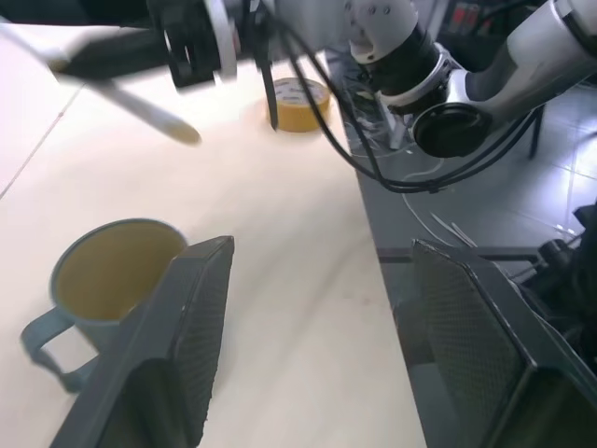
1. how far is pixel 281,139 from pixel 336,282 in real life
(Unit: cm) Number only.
23.9
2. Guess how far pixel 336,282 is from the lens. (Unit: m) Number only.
0.350
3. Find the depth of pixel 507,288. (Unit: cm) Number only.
7.1
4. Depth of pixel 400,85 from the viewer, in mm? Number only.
335
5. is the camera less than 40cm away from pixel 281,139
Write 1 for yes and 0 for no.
0
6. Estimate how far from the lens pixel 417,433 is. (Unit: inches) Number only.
10.3
